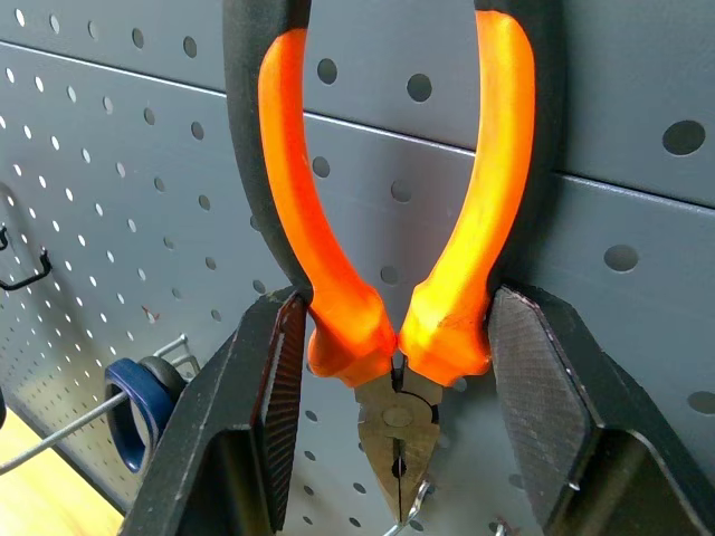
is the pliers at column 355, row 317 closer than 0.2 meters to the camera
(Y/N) Y
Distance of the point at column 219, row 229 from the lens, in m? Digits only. 0.144
